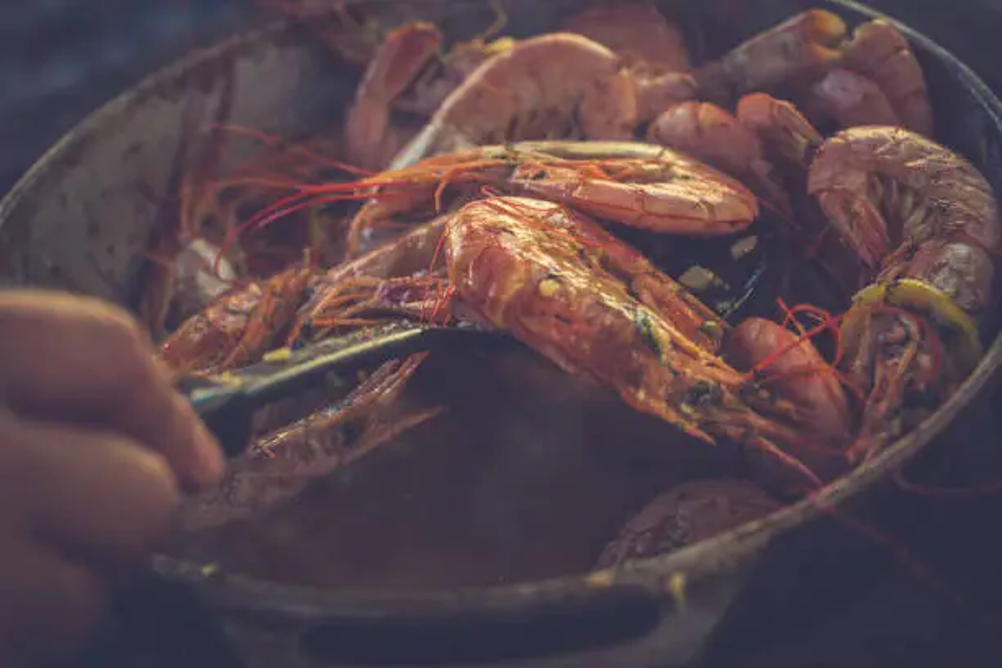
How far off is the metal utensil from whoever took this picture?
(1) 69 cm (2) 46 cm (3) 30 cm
(2) 46 cm
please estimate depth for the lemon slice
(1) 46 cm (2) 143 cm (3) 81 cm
(1) 46 cm
